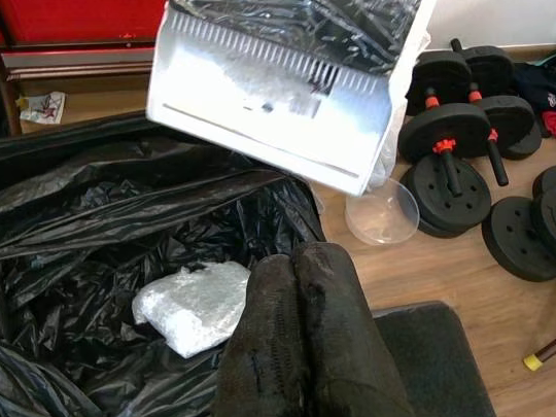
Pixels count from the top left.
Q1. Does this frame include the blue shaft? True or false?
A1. False.

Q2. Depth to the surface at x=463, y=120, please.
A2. ~938 mm.

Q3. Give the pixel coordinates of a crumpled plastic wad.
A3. x=192, y=307

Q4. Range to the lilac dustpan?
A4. Not visible.

